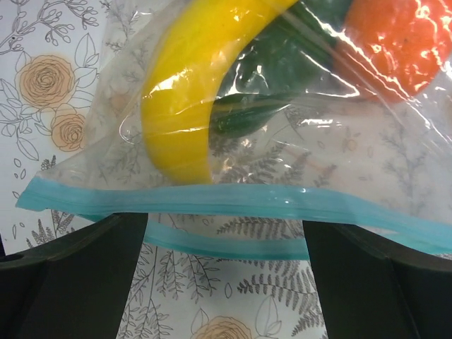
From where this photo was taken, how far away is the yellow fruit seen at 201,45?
14.0 centimetres

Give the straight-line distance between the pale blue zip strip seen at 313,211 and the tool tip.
4.6 centimetres

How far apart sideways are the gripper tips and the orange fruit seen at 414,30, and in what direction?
Right 11.8 centimetres

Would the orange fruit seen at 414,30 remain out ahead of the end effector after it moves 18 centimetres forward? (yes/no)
No

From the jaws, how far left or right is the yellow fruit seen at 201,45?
Left 1.1 centimetres

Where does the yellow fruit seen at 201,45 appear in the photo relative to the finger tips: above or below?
Above

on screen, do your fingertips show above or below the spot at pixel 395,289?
Above

